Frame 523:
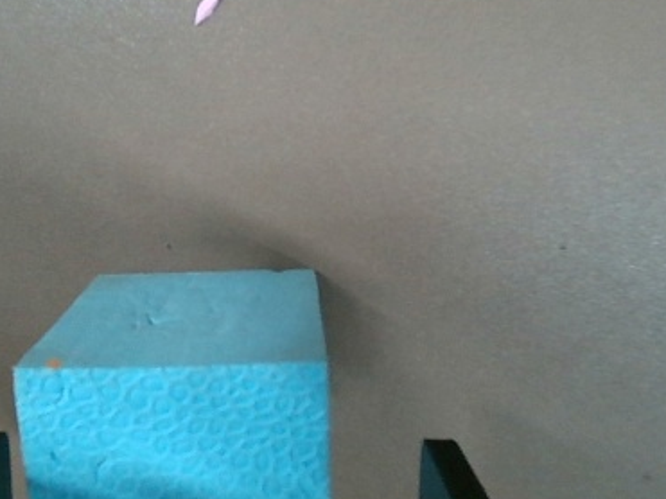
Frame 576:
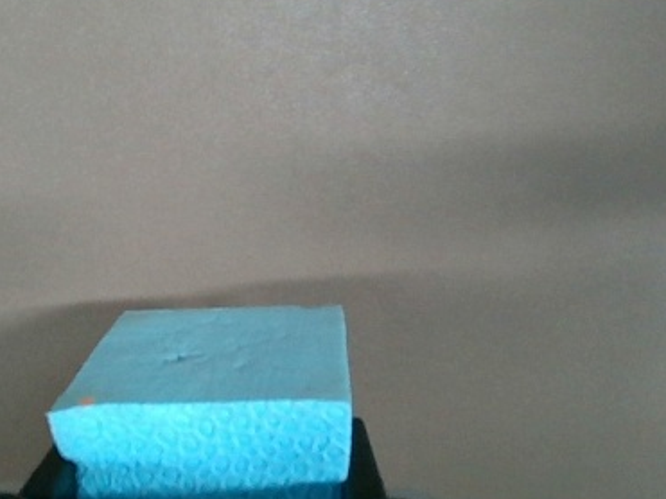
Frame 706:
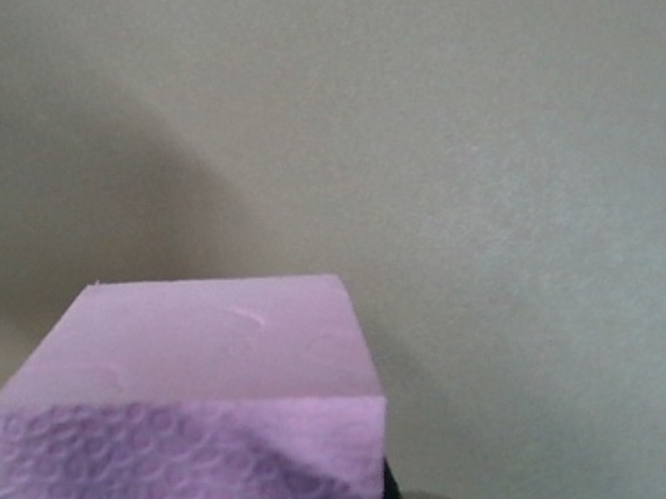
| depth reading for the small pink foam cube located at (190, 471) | 104 millimetres |
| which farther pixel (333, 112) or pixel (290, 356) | pixel (333, 112) |
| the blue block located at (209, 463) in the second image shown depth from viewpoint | 133 millimetres |
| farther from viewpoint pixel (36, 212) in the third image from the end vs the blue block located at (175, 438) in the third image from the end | pixel (36, 212) in the third image from the end |
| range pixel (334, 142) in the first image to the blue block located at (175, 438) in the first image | 86 millimetres |
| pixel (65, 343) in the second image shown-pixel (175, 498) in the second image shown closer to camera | pixel (175, 498) in the second image shown |
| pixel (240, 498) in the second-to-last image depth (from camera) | 135 millimetres |
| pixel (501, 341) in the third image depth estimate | 247 millimetres |
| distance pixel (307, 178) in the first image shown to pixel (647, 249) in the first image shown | 91 millimetres |
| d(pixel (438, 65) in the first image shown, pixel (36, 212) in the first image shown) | 112 millimetres |
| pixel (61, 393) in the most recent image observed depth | 104 millimetres |
